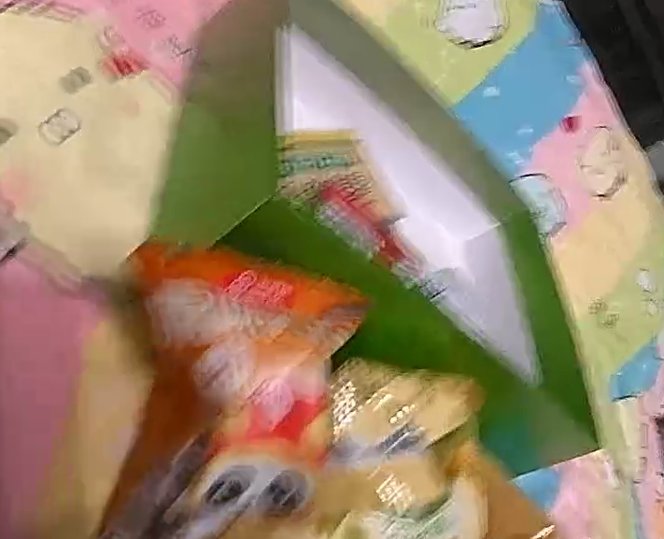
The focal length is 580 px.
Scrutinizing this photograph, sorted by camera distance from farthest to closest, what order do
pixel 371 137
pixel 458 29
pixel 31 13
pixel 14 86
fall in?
pixel 458 29 → pixel 371 137 → pixel 31 13 → pixel 14 86

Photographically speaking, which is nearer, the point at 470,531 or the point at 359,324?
the point at 359,324

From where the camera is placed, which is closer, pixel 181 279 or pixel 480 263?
pixel 181 279

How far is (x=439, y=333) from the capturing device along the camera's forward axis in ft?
0.663

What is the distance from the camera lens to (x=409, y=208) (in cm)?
41.1

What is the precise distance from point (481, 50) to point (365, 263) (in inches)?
18.38

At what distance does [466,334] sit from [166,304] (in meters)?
0.112

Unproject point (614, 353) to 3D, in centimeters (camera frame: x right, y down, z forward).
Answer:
(41.9, 10.2, 76.7)

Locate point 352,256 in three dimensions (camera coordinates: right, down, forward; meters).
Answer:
(0.006, -0.004, 0.170)

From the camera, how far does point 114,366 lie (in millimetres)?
166

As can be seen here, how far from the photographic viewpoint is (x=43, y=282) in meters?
0.156

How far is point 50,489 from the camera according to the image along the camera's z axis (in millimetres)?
130

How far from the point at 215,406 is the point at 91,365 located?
0.049 metres

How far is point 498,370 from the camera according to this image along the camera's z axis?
0.737 ft

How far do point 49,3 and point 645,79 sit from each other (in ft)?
5.320

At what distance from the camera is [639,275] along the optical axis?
0.747m

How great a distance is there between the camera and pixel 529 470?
0.326 meters

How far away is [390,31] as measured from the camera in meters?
0.500

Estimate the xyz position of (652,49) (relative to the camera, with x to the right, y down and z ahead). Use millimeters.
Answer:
(838, -601, 1242)

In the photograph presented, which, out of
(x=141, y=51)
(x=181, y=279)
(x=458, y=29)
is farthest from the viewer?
(x=458, y=29)

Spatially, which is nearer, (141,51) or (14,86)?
(14,86)

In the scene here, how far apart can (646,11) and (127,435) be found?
4.844ft

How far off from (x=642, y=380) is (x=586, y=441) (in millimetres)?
627
